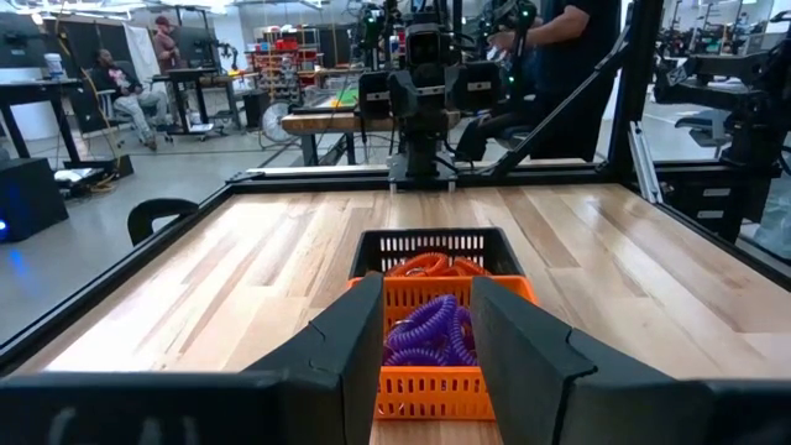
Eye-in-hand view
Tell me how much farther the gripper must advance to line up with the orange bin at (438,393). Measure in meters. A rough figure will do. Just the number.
0.12
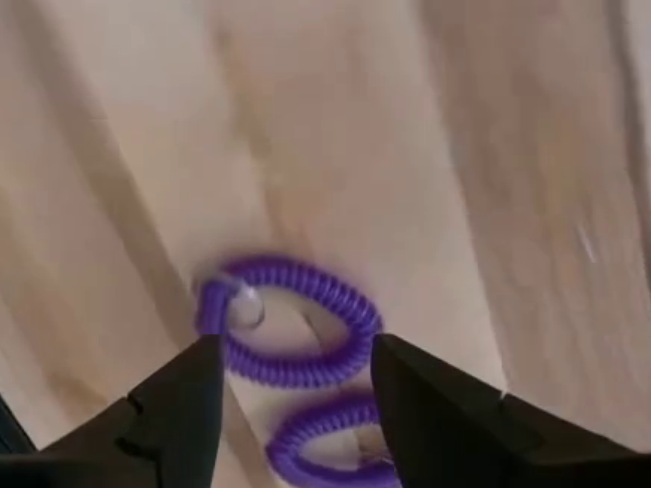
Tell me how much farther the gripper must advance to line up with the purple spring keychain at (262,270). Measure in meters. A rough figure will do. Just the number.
0.04
